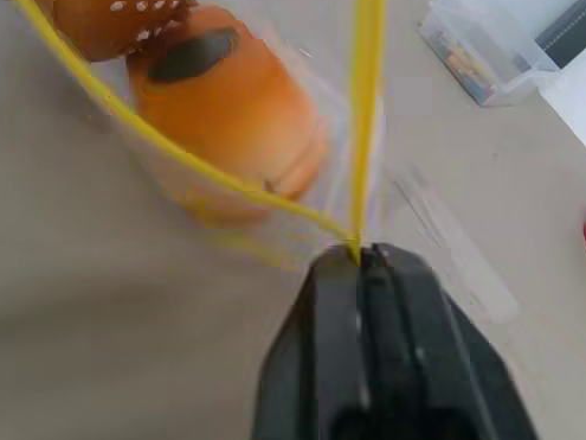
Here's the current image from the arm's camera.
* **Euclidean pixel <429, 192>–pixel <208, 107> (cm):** 15.6
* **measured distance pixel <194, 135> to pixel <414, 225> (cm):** 12.8
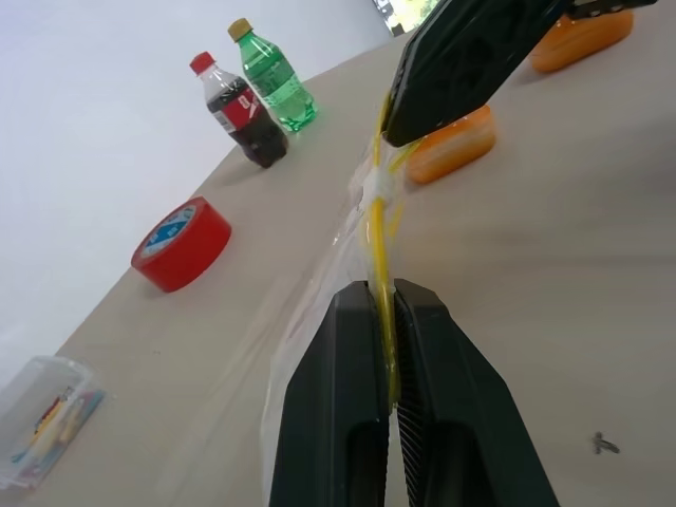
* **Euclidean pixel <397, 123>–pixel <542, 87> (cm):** 25.2
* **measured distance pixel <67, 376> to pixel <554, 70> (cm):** 55.0
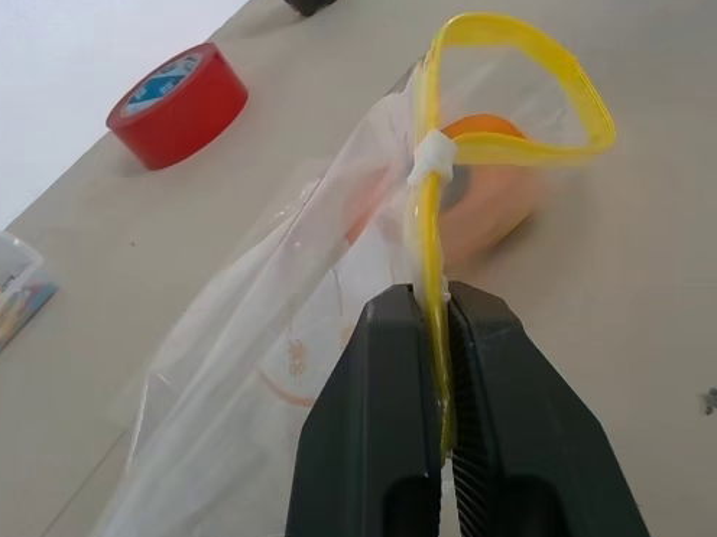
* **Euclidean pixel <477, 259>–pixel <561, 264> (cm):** 3.2
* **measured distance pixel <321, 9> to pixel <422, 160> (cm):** 52.1
